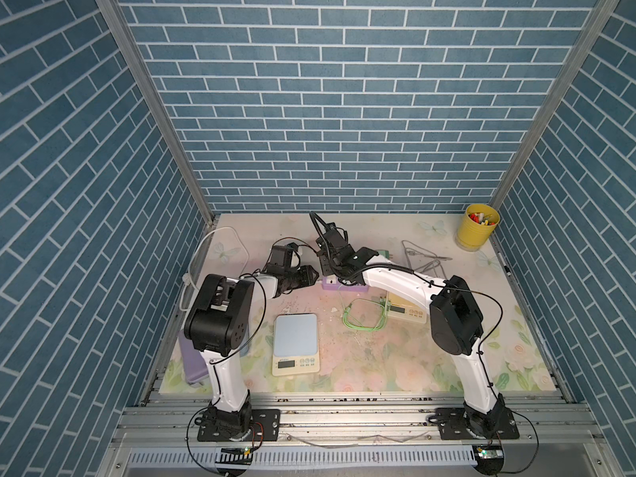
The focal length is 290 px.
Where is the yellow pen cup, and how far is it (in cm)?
(478, 223), 101.4 cm
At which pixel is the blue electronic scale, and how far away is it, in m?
(295, 351), 0.856 m
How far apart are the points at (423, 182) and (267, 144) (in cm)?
60.3
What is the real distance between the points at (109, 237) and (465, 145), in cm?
110.2
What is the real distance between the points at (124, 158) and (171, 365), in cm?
59.3
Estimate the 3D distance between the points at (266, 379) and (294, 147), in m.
0.745
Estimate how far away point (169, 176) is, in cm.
99.7
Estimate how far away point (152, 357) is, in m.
0.901
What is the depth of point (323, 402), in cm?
82.0
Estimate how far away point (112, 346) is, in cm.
73.0
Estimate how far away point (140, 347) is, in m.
0.840
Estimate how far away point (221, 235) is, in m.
1.175
